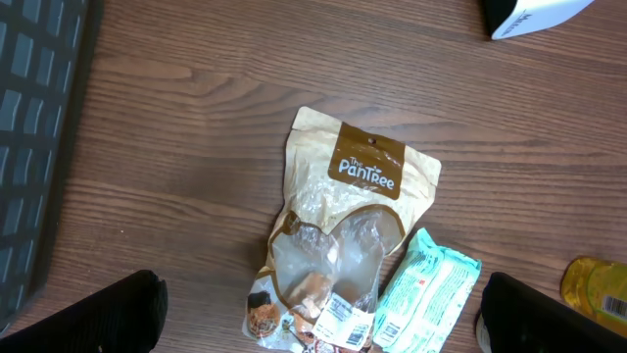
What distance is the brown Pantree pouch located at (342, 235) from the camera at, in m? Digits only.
0.284

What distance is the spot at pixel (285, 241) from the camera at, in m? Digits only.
0.290

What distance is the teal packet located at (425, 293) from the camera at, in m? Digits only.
0.303

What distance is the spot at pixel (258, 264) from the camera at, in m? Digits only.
0.312

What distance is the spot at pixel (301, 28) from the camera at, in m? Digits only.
0.313

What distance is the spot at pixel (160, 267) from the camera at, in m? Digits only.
0.305

